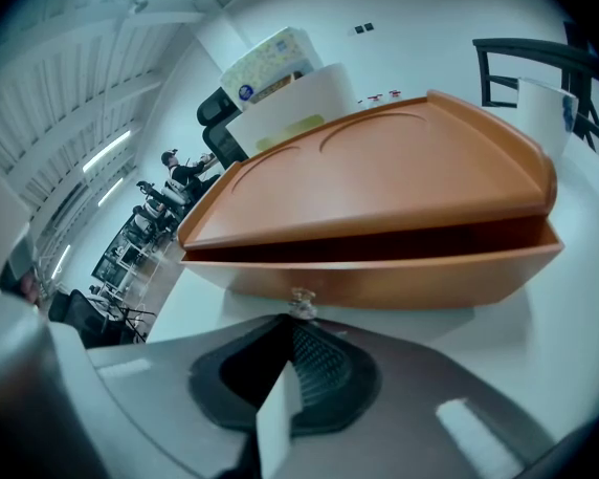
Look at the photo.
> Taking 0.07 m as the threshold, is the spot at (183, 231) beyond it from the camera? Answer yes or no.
yes
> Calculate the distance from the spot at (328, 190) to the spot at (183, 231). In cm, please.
13.7 cm
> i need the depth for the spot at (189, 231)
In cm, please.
13.4 cm
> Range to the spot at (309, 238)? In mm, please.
73 mm
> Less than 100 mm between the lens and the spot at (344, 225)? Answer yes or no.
yes
